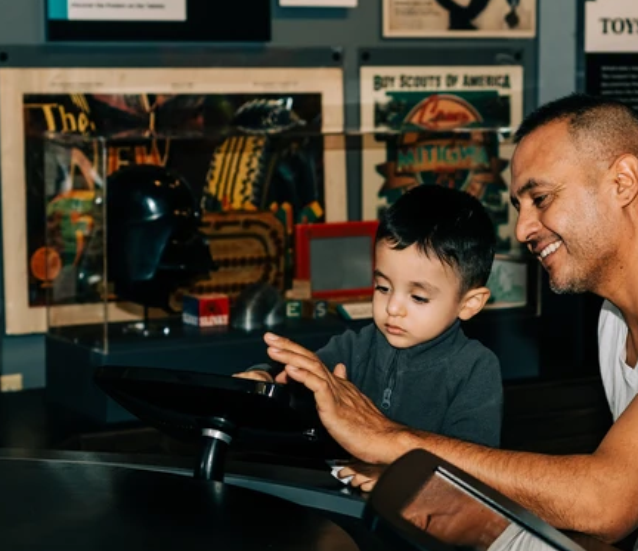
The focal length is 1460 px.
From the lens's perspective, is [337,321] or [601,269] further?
[337,321]

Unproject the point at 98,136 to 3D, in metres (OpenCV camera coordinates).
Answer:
(-0.52, -0.33, 3.48)

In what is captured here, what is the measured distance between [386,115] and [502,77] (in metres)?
0.39

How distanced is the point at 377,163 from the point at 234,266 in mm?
508

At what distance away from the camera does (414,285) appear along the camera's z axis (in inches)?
90.3

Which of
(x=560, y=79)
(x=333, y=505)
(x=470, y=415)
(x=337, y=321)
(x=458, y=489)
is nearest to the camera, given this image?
(x=458, y=489)

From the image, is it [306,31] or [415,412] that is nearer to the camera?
[415,412]

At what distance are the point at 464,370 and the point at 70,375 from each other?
149cm

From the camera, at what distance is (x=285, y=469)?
200 centimetres

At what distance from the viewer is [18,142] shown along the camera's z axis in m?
3.72

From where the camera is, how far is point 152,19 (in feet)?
12.5

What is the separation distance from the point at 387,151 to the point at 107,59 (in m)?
0.76

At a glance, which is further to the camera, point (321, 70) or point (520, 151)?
point (321, 70)

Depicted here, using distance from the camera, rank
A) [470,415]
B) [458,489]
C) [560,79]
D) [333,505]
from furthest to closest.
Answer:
[560,79]
[470,415]
[333,505]
[458,489]

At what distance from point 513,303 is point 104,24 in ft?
4.14

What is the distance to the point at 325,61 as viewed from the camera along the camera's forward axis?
406 cm

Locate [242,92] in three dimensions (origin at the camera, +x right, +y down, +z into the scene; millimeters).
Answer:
(-203, -491, 3956)

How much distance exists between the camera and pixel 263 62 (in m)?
3.98

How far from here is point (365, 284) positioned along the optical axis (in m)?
3.62

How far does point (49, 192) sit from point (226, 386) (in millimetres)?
2150

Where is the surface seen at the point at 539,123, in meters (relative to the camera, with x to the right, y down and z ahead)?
(0.31, -0.21, 2.05)

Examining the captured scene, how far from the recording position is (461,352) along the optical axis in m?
2.29

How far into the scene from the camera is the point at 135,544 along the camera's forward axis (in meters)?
1.45
